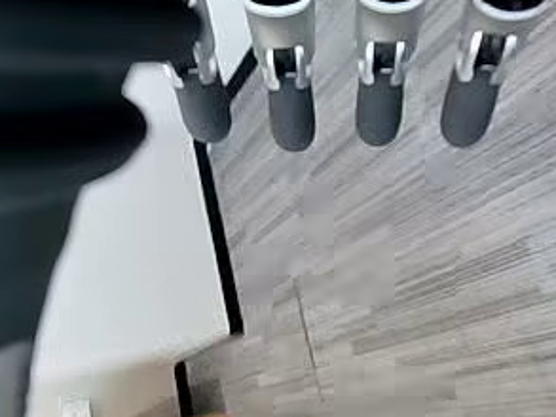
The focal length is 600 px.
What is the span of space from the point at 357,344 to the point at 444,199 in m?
0.331

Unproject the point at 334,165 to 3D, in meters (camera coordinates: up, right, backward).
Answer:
(0.077, 0.106, -1.102)

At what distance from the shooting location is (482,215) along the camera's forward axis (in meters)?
0.820

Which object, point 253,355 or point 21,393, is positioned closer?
point 21,393

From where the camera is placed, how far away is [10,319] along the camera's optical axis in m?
0.086

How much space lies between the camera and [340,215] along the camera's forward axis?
3.575 ft

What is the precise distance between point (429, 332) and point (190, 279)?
709 mm

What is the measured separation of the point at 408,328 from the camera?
948 mm

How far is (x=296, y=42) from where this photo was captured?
0.143 metres

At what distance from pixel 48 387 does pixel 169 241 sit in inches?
21.47

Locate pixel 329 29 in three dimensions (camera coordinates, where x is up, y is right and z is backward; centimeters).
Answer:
(32.3, 9.4, -110.2)

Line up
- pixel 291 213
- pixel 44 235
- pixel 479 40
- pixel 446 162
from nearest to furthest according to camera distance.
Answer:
pixel 44 235
pixel 479 40
pixel 446 162
pixel 291 213

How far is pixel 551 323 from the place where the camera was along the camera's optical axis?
0.735 meters

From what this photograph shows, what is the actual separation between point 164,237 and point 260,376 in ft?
1.336

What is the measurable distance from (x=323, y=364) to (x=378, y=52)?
3.475 feet

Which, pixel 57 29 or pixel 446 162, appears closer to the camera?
pixel 57 29

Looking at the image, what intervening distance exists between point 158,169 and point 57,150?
146.4cm

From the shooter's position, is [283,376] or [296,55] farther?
[283,376]

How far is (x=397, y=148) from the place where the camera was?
3.150 feet

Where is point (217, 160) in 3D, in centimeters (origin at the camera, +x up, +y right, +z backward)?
(11.8, -14.9, -150.4)

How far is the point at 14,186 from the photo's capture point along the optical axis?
0.069 metres

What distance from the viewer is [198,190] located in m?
1.538

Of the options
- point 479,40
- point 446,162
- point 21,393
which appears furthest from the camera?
point 446,162
